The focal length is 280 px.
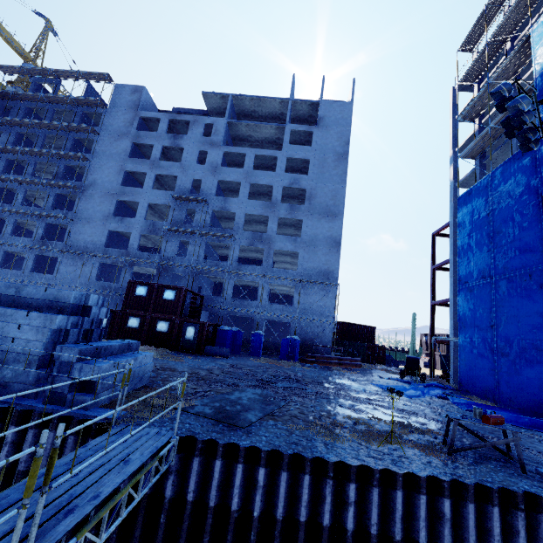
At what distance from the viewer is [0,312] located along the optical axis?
805cm

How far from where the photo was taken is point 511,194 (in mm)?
18117

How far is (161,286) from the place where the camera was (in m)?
23.6

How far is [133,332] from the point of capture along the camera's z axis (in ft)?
75.0

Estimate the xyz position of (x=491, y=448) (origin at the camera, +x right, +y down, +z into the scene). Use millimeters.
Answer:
(6835, 5499, 8688)

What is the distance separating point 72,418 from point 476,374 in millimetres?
23145

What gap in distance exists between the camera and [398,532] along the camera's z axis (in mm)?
5898

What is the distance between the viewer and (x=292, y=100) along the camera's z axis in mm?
36553

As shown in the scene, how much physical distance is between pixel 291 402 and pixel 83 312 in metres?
8.09

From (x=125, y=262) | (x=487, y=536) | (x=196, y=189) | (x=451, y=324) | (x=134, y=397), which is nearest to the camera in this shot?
(x=487, y=536)

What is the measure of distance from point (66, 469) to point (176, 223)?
31.2 m

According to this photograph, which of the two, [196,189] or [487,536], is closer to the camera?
[487,536]

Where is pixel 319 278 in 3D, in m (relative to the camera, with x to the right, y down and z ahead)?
(5.32, 0.82, 31.19)

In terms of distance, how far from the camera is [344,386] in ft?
56.1

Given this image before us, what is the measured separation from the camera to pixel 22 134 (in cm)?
3831

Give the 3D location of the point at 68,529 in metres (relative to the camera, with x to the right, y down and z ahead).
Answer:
(-2.40, 3.06, 3.35)

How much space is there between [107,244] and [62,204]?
30.6 feet

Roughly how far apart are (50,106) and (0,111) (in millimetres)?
6877

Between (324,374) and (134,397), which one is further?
(324,374)

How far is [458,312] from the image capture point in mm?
22193

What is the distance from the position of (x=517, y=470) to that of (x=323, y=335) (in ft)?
74.7

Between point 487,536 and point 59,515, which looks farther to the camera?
point 487,536

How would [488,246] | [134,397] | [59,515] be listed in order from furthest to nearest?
1. [488,246]
2. [134,397]
3. [59,515]
